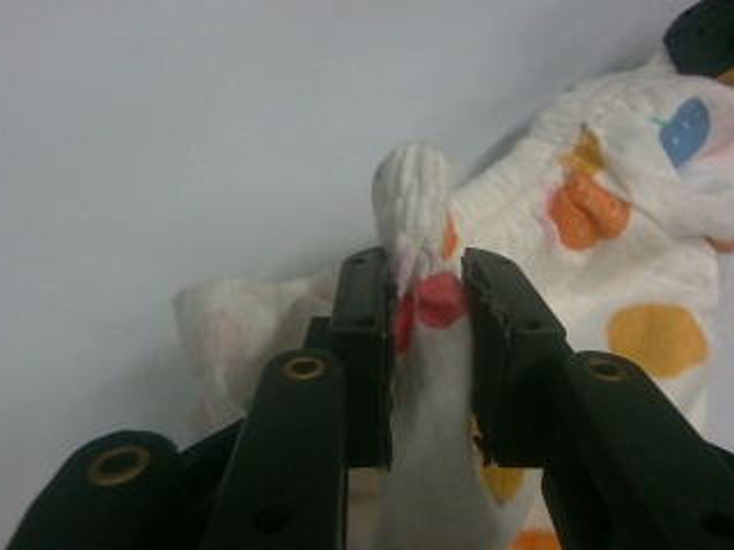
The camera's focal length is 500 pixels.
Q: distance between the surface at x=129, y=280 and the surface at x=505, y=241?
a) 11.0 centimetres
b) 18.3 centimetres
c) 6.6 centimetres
a
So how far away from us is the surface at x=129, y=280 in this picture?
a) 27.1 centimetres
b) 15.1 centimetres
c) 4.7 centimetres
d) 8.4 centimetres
b
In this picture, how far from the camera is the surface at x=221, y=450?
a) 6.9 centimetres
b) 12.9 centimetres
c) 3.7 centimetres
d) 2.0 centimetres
a
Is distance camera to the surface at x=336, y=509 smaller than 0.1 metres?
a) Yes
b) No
a
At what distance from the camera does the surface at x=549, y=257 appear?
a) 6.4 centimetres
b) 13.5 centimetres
b
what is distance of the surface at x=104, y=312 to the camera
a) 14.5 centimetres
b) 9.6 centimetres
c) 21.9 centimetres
a
